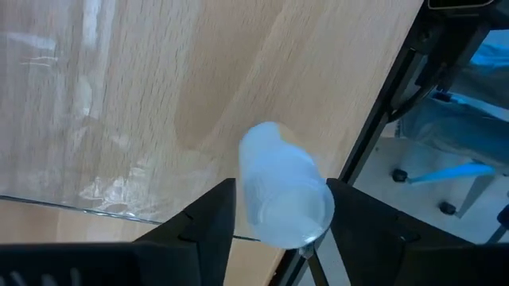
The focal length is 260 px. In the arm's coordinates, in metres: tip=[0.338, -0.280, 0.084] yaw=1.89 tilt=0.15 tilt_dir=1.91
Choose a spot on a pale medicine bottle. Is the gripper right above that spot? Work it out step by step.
Pale medicine bottle: at (277, 191)
Going straight down, the gripper lands at: (280, 190)
Error right in the image ~ -0.006 m
Error up in the image ~ 0.008 m
Image right, in the arm's axes = (cos(yaw), sin(yaw)) = (cos(1.89), sin(1.89)) = (-0.314, 0.949)
Image up, in the arm's axes = (-sin(yaw), cos(yaw)) = (-0.949, -0.314)
Move = error right * image right + error up * image up = -0.006 * (-0.314, 0.949) + 0.008 * (-0.949, -0.314) = (-0.006, -0.008) m
Goal = tip + move = (0.338, -0.280) + (-0.006, -0.008) = (0.332, -0.288) m
Distance to move = sqrt((-0.006)**2 + (-0.008)**2) = 0.010 m
Lined up (within 0.02 m)? 0.010 < 0.02, so yes
